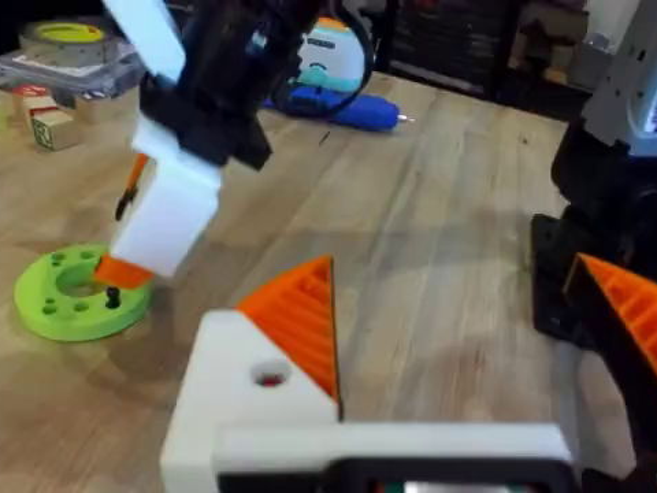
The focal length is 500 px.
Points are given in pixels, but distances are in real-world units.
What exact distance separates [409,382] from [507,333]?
112 millimetres

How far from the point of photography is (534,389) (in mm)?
372

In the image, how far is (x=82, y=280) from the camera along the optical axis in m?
0.381

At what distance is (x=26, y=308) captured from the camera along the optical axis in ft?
1.103

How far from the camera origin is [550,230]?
542 millimetres

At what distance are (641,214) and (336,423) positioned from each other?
40.5cm

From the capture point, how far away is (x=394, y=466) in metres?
0.098

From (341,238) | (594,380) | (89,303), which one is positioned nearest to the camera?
(89,303)

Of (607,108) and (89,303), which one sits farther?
(607,108)

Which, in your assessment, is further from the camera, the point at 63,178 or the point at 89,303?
the point at 63,178

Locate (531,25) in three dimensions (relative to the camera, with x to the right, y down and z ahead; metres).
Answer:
(0.724, -0.786, 1.768)

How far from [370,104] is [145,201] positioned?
18.72 inches

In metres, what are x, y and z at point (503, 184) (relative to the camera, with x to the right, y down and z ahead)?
(0.227, -0.081, 0.645)

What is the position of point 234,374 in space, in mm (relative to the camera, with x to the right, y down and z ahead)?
(-25, 35, 135)

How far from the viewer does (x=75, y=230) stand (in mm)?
436

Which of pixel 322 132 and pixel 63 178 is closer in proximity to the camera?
pixel 63 178

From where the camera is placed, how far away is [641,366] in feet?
0.492

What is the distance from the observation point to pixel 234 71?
0.262 metres

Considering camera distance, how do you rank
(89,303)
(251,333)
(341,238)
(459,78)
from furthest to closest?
(459,78), (341,238), (89,303), (251,333)

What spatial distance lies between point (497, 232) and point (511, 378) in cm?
21.1

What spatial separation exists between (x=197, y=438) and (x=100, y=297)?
0.268 meters

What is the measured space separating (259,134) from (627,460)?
324 millimetres

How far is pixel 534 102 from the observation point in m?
1.645
